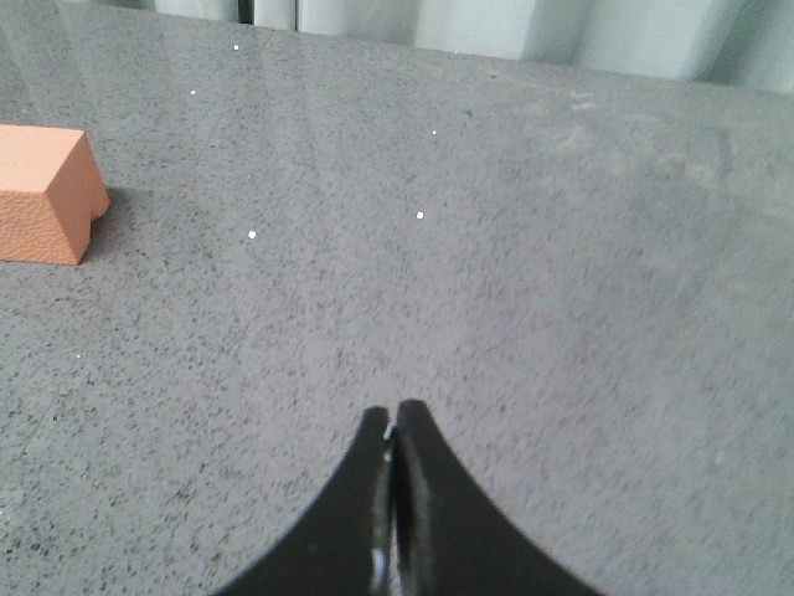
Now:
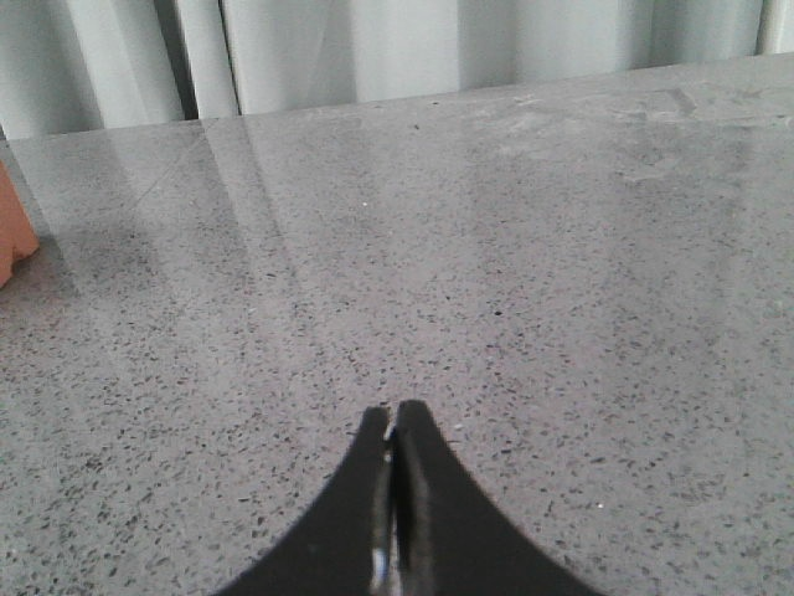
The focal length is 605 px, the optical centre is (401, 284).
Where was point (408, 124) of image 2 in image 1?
[462, 106]
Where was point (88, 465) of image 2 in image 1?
[181, 494]
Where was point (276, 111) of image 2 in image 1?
[333, 35]
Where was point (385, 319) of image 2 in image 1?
[413, 391]
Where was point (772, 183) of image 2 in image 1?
[762, 307]
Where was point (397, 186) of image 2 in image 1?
[441, 207]
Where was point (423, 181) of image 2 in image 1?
[465, 207]
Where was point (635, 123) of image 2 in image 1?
[672, 177]
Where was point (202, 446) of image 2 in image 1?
[266, 497]
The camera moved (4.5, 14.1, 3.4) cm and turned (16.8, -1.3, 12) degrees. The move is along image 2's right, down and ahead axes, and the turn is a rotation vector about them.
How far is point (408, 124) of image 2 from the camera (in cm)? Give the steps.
In image 1: (462, 106)
Lens distortion: small
Corrected for the turn = (462, 106) rotated by (-16.8, 1.3, -12) degrees = (454, 277)
Parallax in y = 277 - 124 = 153 px
Pixels from centre = 277 - 284 = -7 px
Depth = (focal length * move down - pixels from centre * move ahead) / parallax = (605 * 14.1 - (-7) * 3.4) / 153 = (8530.5 - (-23.8)) / 153 = 8554.3 / 153 = 55.9 cm
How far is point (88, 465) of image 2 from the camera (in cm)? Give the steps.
In image 1: (181, 494)
Lens distortion: small
Corrected for the turn = (181, 494) rotated by (-16.8, 1.3, -12) degrees = (236, 769)
Parallax in y = 769 - 465 = 304 px
Pixels from centre = 769 - 284 = 485 px
Depth = (focal length * move down - pixels from centre * move ahead) / parallax = (605 * 14.1 - 485 * 3.4) / 304 = (8530.5 - 1649) / 304 = 6881.5 / 304 = 22.6 cm
